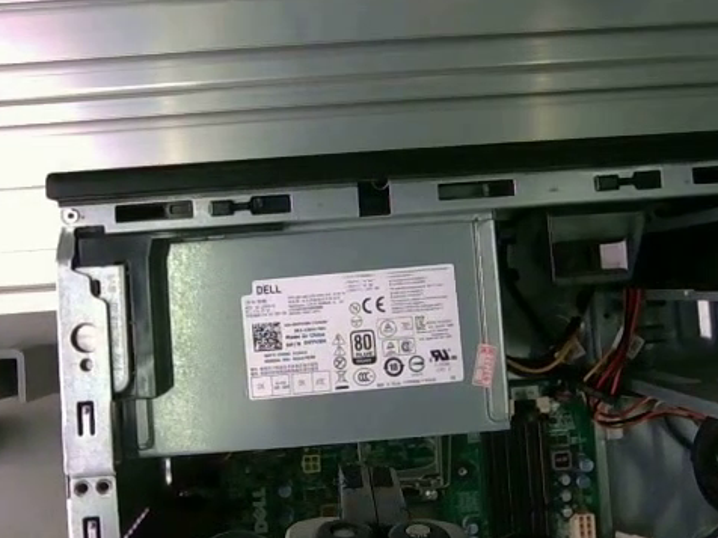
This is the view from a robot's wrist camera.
Estimate depth: the spot at 316,261. In m, please. Number only.
0.215
Need depth of the spot at 670,461 from the camera. In m, please. Number only.
0.379
What depth does the camera see the spot at 266,101 at? In m, please. Number only.
0.376
